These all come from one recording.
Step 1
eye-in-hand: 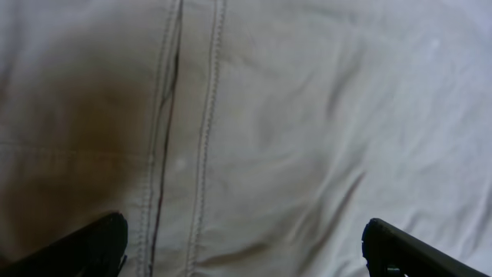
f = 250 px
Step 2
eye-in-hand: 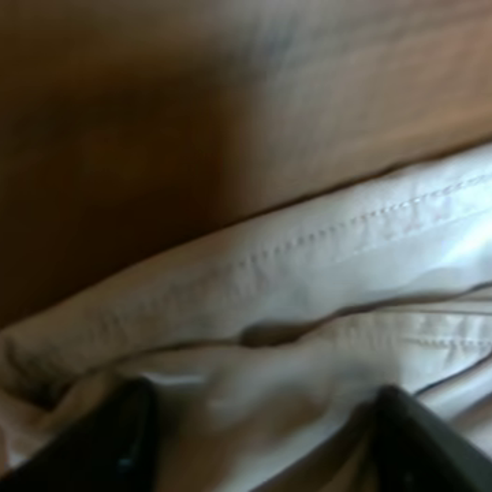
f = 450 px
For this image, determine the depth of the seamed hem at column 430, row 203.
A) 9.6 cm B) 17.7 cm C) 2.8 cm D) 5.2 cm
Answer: A
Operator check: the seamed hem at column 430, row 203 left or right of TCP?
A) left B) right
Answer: B
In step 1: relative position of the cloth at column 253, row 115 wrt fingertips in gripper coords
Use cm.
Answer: Right by 0.5 cm, up by 1.9 cm, forward by 6.9 cm.
